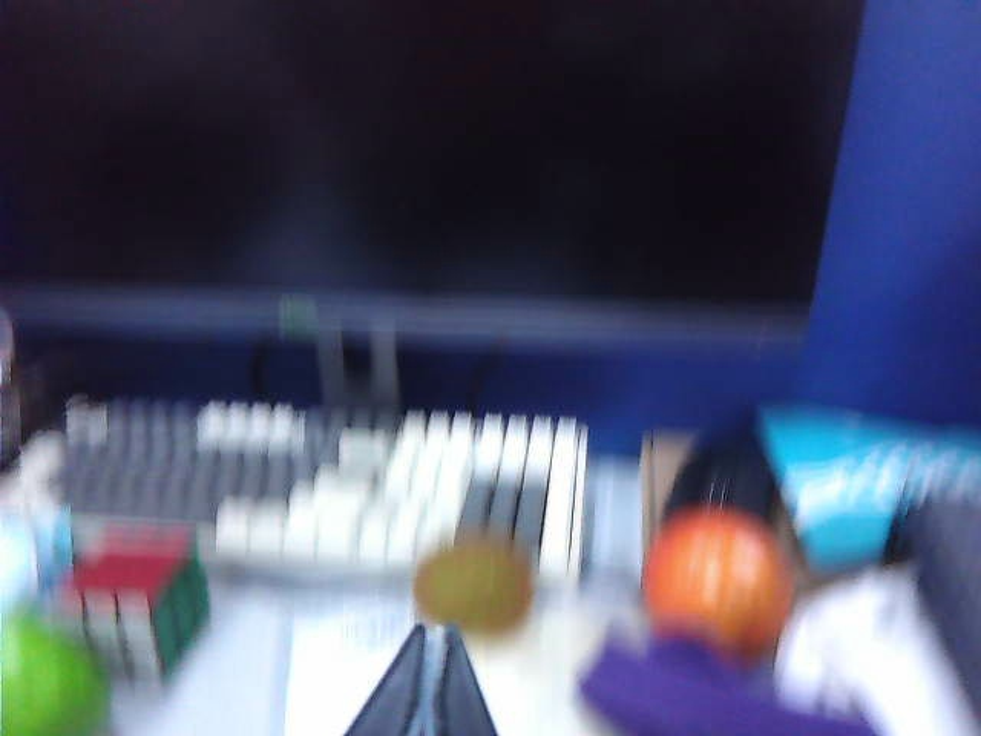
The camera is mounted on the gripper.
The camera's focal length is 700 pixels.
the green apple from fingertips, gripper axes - Left: 0.200 m, down: 0.212 m, forward: 0.130 m.
